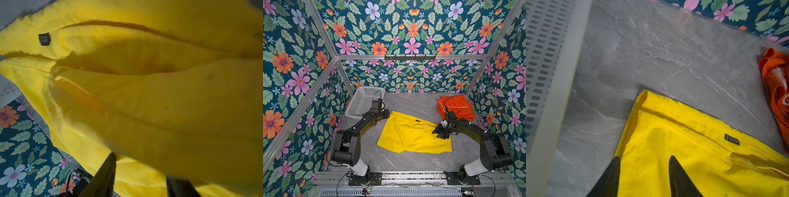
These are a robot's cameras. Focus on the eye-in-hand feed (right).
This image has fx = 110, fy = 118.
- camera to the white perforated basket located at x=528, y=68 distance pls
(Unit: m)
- 0.142 meters.
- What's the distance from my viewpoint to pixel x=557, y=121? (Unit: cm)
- 14.8 centimeters.
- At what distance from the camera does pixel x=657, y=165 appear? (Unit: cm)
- 18.7 centimeters.
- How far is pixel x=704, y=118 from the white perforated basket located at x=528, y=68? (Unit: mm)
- 328 millimeters.
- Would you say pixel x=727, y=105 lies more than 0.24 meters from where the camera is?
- Yes.
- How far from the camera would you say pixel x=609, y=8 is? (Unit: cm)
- 22.7 centimeters.
